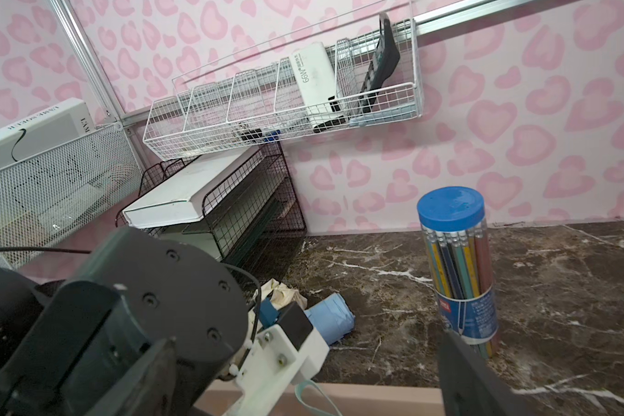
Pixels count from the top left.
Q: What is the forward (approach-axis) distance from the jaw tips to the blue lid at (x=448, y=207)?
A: 23.1cm.
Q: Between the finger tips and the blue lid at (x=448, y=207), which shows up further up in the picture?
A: The blue lid at (x=448, y=207).
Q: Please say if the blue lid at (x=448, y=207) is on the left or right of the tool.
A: Right.
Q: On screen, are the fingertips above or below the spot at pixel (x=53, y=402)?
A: Above.
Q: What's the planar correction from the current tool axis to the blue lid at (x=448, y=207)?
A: Right: 16.7cm, down: 8.8cm.
